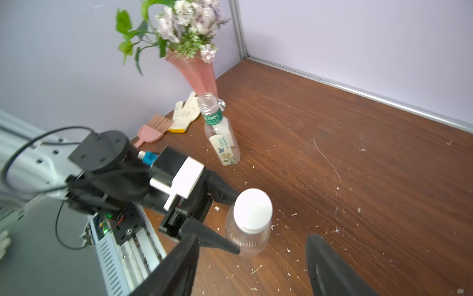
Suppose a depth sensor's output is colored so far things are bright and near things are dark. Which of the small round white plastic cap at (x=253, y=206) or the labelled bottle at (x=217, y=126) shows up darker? the small round white plastic cap
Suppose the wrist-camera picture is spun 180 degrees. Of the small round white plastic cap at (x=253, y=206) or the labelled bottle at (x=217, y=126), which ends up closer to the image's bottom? the labelled bottle
